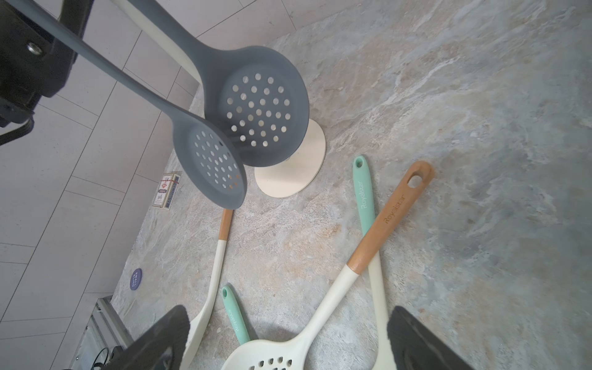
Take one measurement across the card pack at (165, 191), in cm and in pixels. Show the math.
Real span ≈ 9.0 cm
Opposite edges: (160, 207), (173, 173)
Apparent span = √((173 - 160)² + (207 - 173)²) = 36 px
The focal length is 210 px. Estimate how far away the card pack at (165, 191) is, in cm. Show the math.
Depth = focal length × real span / apparent span = 210 × 9.0 / 36 = 52.5 cm
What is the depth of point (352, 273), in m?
0.228
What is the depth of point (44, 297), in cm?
52.9
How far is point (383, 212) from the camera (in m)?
0.218
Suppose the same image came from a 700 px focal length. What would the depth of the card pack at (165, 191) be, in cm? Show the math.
Depth = focal length × real span / apparent span = 700 × 9.0 / 36 = 175.0 cm
